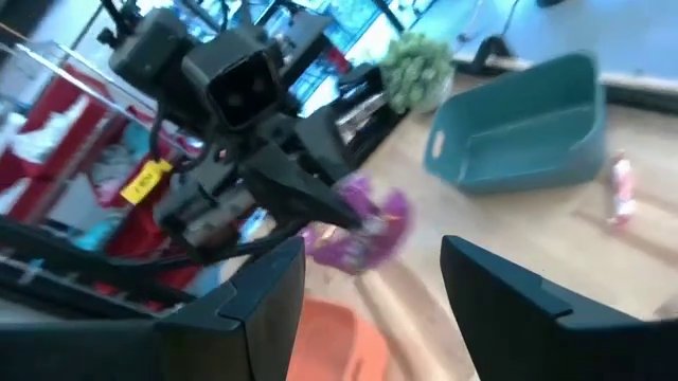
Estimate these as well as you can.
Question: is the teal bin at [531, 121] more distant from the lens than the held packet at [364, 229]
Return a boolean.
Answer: true

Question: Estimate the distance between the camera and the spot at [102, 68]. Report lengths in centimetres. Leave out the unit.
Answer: 228.4

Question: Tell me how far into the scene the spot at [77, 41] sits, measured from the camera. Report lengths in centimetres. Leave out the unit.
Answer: 249.4

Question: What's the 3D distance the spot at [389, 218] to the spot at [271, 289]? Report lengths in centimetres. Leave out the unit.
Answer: 13.4

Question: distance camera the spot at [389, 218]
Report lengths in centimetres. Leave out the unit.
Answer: 19.9

